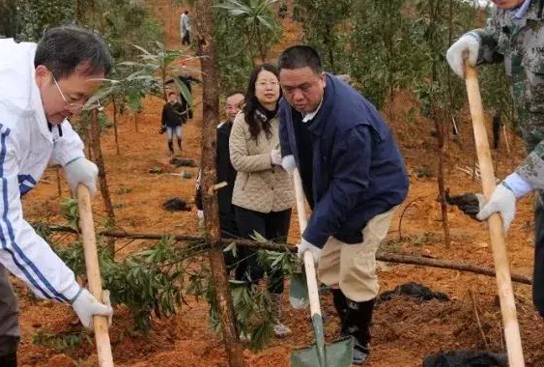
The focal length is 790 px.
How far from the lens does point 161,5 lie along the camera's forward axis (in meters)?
41.6

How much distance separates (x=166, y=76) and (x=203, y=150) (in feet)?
1.50

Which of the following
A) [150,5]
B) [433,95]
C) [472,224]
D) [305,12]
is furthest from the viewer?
[150,5]

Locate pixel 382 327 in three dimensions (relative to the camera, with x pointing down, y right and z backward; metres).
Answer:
(0.95, 0.73, -5.26)

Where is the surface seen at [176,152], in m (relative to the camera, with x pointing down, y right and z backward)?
(-0.87, -2.61, -21.73)

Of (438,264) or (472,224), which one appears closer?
(438,264)

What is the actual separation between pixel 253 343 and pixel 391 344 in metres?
1.73

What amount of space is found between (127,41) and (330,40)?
45.7 ft

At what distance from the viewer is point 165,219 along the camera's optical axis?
12705mm

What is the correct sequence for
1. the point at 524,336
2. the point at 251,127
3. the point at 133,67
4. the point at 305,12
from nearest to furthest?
the point at 133,67 < the point at 524,336 < the point at 251,127 < the point at 305,12

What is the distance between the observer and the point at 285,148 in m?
4.91

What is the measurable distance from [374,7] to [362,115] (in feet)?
39.6

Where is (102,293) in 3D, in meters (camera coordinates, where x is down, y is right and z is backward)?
(0.46, -0.71, -3.38)

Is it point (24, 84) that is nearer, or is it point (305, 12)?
point (24, 84)

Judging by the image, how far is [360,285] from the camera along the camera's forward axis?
15.0 ft

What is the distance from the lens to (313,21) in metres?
16.7

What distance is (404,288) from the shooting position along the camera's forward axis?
616 cm

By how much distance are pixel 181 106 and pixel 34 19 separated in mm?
8208

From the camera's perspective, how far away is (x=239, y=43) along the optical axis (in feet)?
54.6

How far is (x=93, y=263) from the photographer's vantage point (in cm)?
316

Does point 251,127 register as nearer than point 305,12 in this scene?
Yes

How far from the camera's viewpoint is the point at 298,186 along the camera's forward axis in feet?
14.9

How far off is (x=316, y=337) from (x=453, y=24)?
20.2 feet
